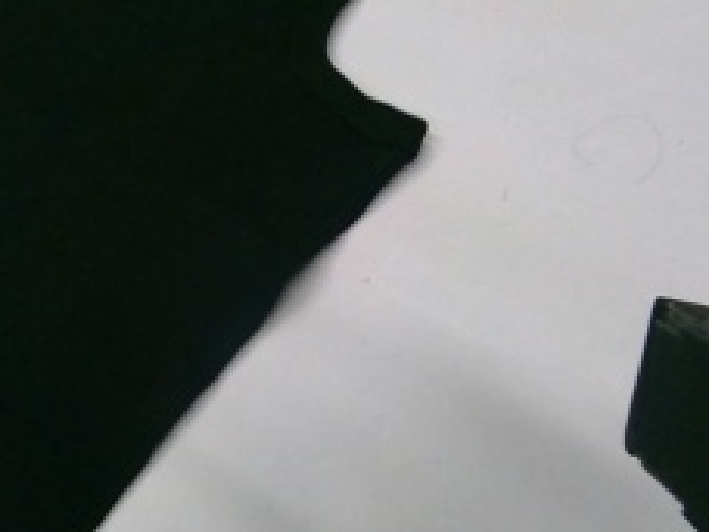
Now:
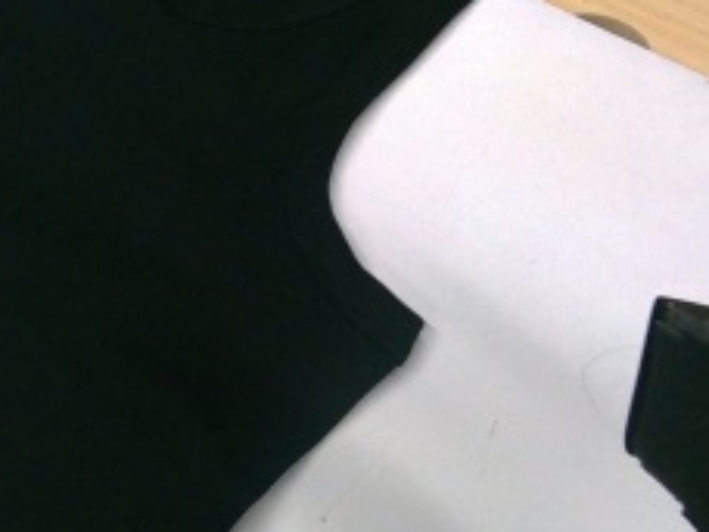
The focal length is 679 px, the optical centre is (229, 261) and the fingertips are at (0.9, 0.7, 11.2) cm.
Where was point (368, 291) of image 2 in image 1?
[373, 111]
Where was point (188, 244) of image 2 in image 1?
[209, 105]
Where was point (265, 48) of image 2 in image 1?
out of view
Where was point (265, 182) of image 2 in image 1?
[271, 54]
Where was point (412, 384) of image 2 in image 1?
[425, 172]
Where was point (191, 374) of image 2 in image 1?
[226, 190]
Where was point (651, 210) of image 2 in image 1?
[607, 33]
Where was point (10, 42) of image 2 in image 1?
[31, 0]
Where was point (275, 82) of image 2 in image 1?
out of view
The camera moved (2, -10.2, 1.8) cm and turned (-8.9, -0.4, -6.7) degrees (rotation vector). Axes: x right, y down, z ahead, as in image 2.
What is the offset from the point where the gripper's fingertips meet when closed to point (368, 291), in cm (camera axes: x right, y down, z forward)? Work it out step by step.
Match in image 1: (373, 111)
Lens distortion: small
Corrected for the turn = (373, 111) rotated by (8.9, 0.4, 6.7) degrees = (408, 15)
Shift in y = 15 - 291 = -276 px
Pixels from centre = 15 - 261 = -246 px
Depth = (focal length × move down - pixels from centre × move ahead) / shift = (679 × (-10.2) - (-246) × 1.8) / (-276) = (-6925.8 - (-442.8)) / (-276) = -6483 / (-276) = 23.5 cm
Right of the camera = (x - centre x) × depth / focal length = (368 - 229) × 23.5 / 679 = 4.8 cm
Down from the camera = (y - centre y) × depth / focal length = (291 - 261) × 23.5 / 679 = 1.0 cm
Offset = (right, down, depth) - fingertips = (4.8, 1.0, 23.5) - (0.9, 0.7, 11.2) = (3.9, 0.3, 12.3) cm
Would closing now pinch that exact spot? no
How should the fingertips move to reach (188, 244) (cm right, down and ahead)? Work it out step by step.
Match in image 1: (209, 105)
Lens distortion: small
Corrected for the turn = (209, 105) rotated by (8.9, 0.4, 6.7) degrees = (238, -12)
Shift in y = -12 - 244 = -256 px
Pixels from centre = -12 - 261 = -273 px
Depth = (focal length × move down - pixels from centre × move ahead) / shift = (679 × (-10.2) - (-273) × 1.8) / (-256) = (-6925.8 - (-491.4)) / (-256) = -6434.4 / (-256) = 25.1 cm
Right of the camera = (x - centre x) × depth / focal length = (188 - 229) × 25.1 / 679 = -1.5 cm
Down from the camera = (y - centre y) × depth / focal length = (244 - 261) × 25.1 / 679 = -0.6 cm
Offset = (right, down, depth) - fingertips = (-1.5, -0.6, 25.1) - (0.9, 0.7, 11.2) = (-2.4, -1.3, 13.9) cm
Would closing now pinch that exact spot? no
